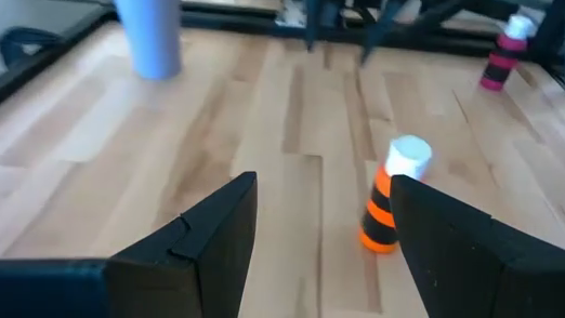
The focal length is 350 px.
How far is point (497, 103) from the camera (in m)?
0.475
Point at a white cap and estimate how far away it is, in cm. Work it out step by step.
Pixel: (409, 157)
Edge pixels: (388, 154), (429, 159)
Size in the image = sqrt((429 - 388)^2 + (159 - 154)^2) = 41 px
Physical size ≈ 2.5 cm
Distance = focal length * physical size / size in the image = 350 * 2.5 / 41 = 21.3 cm
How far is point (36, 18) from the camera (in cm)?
247.6
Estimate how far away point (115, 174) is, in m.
0.321
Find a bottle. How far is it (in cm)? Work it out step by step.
Pixel: (512, 40)
Edge pixels: (489, 88), (525, 16)
Size in the image = sqrt((525 - 489)^2 + (88 - 16)^2) = 80 px
Physical size ≈ 10.4 cm
Distance = focal length * physical size / size in the image = 350 * 10.4 / 80 = 45.5 cm
